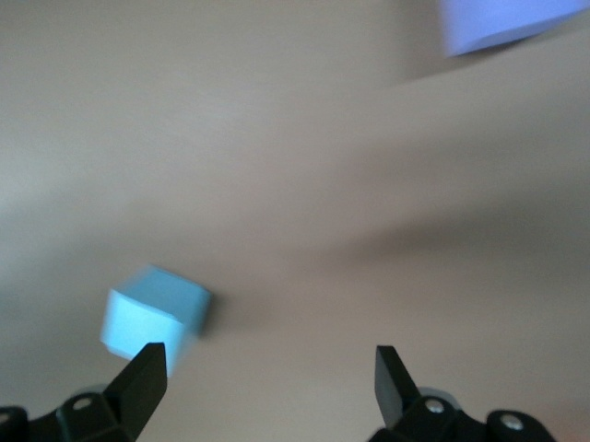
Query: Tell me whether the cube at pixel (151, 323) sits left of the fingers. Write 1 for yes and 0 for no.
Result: 1
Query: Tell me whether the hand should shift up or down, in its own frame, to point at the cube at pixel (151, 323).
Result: down
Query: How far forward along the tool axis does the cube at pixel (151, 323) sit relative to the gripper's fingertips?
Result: 13.4 centimeters
